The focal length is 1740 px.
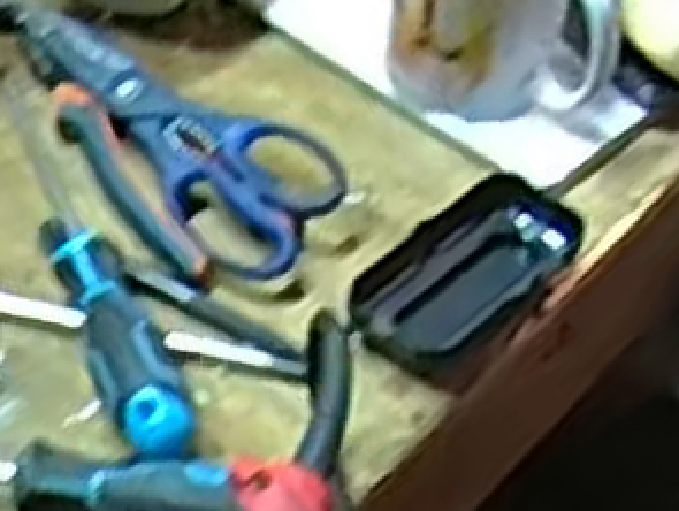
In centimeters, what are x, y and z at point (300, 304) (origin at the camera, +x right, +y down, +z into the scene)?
(-1.6, 2.1, 72.7)

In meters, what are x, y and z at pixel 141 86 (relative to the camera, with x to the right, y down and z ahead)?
(-0.089, -0.076, 0.781)

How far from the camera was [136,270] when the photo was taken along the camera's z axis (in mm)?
726

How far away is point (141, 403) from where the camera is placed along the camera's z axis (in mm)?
638

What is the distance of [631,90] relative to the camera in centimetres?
81.7

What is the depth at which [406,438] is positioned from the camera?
26.87 inches

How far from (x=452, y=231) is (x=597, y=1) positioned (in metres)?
0.116

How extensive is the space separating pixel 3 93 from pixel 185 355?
0.612 feet

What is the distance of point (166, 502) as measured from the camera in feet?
2.039

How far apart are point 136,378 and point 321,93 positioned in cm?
23.0

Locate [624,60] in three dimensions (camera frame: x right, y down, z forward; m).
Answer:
(0.132, -0.090, 0.817)

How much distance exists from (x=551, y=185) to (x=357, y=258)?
0.117 m

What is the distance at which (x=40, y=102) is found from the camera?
31.49 inches

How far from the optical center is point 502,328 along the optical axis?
717 millimetres

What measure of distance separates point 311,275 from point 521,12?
5.93 inches

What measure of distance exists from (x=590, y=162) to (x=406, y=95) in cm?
9.1

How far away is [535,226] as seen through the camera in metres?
0.757

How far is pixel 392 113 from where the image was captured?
82.0cm
